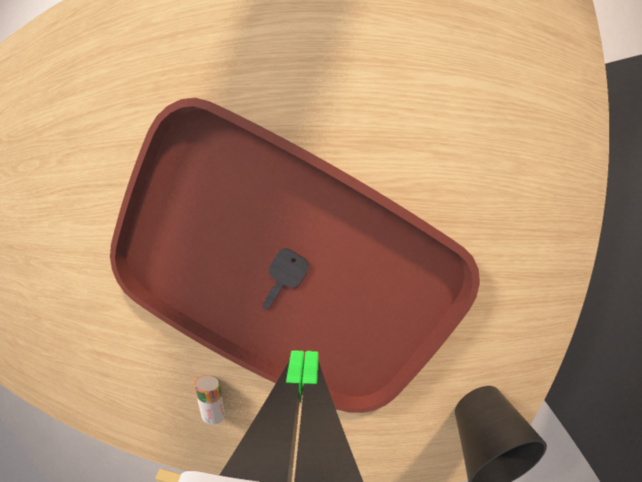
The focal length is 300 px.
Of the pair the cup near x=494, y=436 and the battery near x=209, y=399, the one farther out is the battery.
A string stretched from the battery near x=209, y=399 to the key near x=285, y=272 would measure 153 mm.
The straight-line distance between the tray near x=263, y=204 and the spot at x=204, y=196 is 48 mm.
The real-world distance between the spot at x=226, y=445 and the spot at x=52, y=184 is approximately 367 mm.
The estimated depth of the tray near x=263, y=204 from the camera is 221 mm.
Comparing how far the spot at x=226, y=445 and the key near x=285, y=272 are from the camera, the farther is the spot at x=226, y=445.
